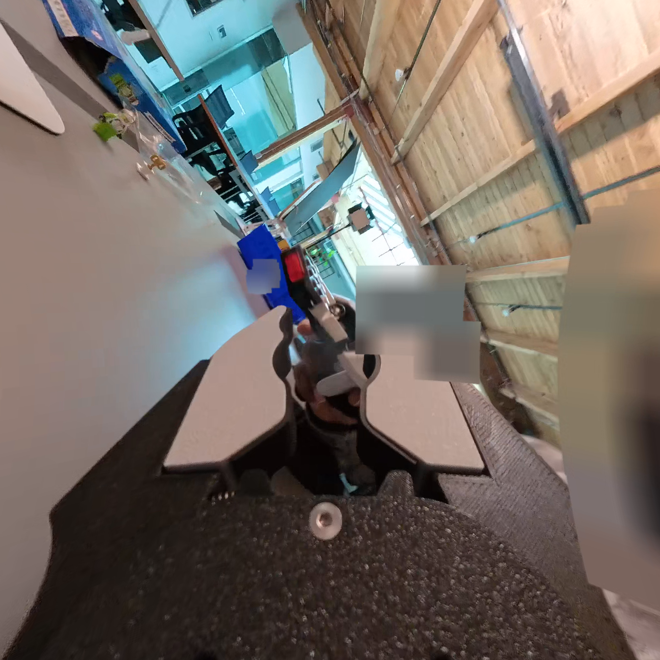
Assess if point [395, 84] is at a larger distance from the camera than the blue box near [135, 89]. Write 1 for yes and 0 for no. 1
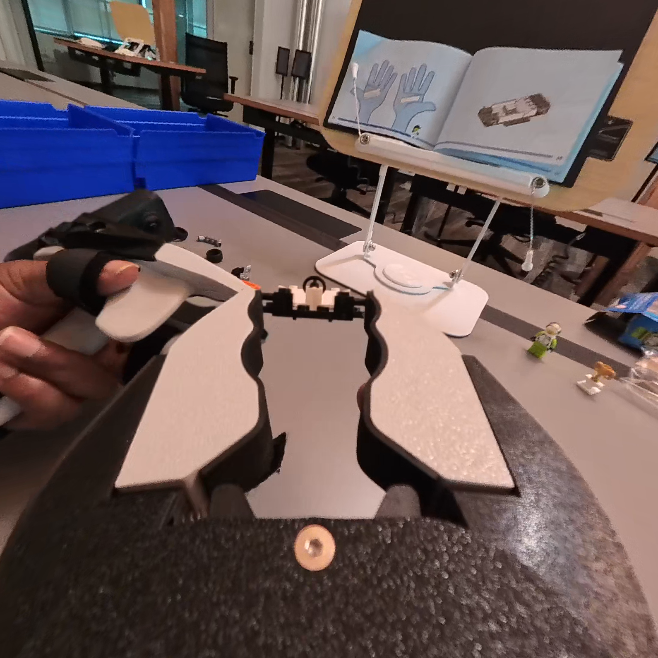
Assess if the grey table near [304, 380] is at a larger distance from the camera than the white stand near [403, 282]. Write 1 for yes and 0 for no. 0
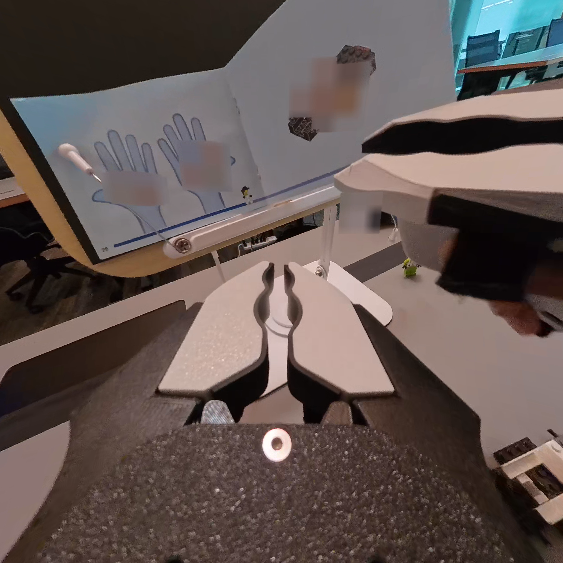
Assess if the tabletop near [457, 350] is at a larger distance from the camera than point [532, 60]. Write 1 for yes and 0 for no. 0
